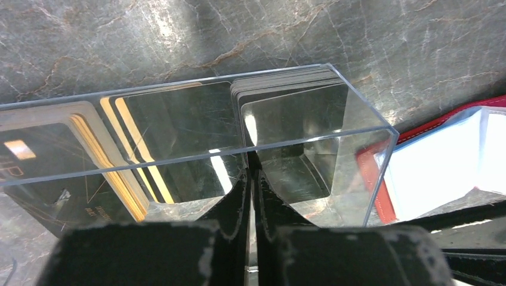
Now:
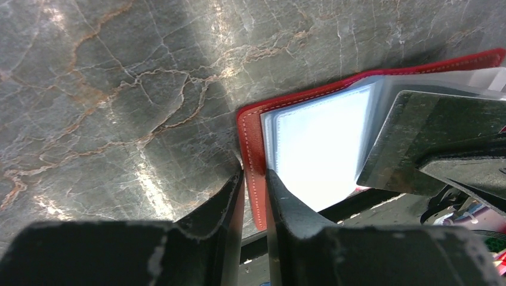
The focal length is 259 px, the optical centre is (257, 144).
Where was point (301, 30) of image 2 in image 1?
[412, 106]
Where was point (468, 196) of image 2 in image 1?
out of view
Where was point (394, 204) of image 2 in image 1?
[477, 228]
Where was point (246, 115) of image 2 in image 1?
[365, 155]
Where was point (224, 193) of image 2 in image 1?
on the gripper
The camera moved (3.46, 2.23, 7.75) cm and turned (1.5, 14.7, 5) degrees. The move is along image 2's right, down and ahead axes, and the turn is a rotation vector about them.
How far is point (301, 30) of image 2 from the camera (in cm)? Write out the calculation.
Match in image 1: (412, 106)
Lens distortion: small
With the camera's turn undone = (412, 106) rotated by (-1.5, -14.7, -5) degrees = (329, 107)
Disparity in y = 107 - 30 = 77 px
Pixels from centre = 107 - 144 = -37 px
Depth = (focal length · move down - pixels from centre · move ahead) / disparity = (259 · 2.23 - (-37) · 7.75) / 77 = (577.57 - (-286.75)) / 77 = 864.32 / 77 = 11.2 cm
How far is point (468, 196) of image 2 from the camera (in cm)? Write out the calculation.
Match in image 1: out of view, so can't triangulate
Estimated depth ≈ 29.1 cm
